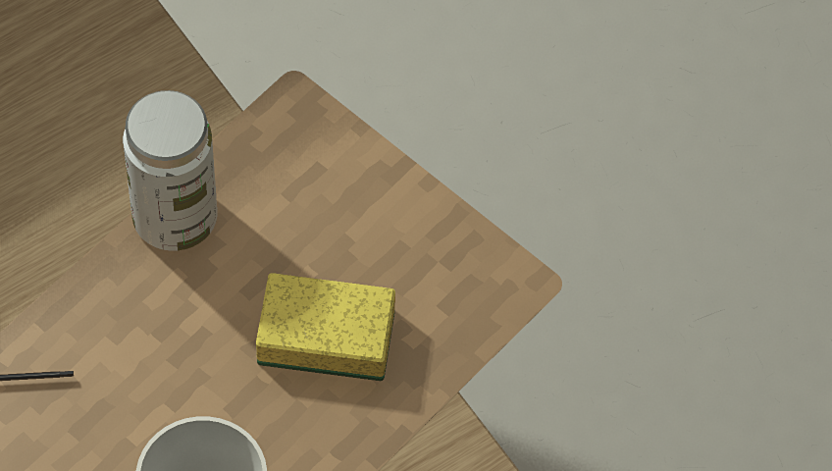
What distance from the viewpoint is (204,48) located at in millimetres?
3541

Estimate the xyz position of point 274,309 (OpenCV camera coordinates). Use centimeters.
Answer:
(-10.2, 5.3, 247.2)

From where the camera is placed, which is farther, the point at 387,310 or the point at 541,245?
the point at 541,245

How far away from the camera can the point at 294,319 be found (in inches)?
97.17

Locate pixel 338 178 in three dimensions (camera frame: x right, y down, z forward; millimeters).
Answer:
(-57, -43, 2564)

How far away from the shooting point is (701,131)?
3.50m

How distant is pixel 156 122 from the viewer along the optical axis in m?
2.43

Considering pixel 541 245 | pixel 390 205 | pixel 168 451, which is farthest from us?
pixel 541 245

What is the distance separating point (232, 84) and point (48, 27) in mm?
899

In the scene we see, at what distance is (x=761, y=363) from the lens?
3372 millimetres

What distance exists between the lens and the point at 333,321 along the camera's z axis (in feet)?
8.10

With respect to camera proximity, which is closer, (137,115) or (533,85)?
(137,115)

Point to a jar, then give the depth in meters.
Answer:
(170,171), 2.429 meters

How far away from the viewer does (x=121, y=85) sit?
260.1 cm

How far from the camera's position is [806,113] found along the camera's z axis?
3.51m

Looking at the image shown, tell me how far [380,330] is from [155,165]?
201 millimetres

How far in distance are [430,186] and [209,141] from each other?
0.20 meters

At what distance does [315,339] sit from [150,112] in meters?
0.20
